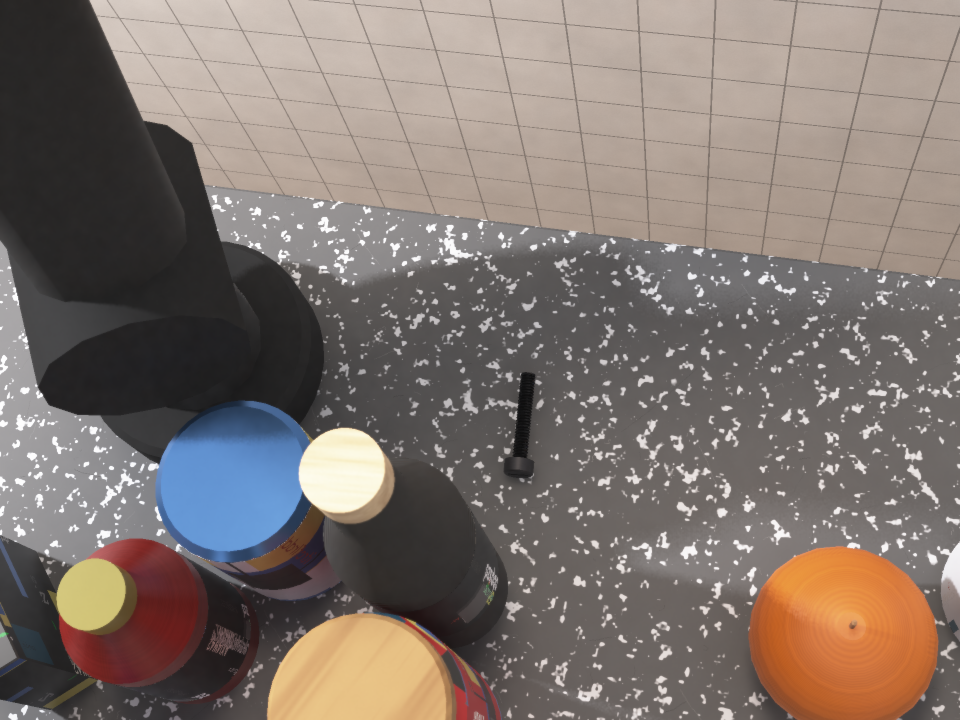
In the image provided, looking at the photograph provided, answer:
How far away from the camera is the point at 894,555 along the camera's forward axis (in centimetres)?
65.4

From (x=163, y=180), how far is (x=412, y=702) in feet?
0.76

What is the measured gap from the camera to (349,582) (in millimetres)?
540

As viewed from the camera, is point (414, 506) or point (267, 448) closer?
point (414, 506)

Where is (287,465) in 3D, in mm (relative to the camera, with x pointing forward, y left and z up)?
(596, 85, -46)

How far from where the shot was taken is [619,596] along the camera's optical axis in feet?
2.19

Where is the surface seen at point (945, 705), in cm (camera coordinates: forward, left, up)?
(62.8, -21.6, -16.1)

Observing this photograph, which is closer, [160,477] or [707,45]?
[160,477]

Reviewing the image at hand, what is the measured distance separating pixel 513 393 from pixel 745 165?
0.30 meters

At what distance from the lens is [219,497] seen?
595 mm

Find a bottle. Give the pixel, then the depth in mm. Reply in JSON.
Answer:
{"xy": [404, 537], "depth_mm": 510}

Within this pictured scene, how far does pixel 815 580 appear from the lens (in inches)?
23.12

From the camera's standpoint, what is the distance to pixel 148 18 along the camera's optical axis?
888mm

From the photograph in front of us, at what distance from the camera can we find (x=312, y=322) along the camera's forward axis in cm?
71.2

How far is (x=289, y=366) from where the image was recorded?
0.69 metres

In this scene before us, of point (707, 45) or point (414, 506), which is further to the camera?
point (707, 45)

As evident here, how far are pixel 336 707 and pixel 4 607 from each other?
0.19 meters

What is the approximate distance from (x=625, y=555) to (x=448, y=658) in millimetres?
157
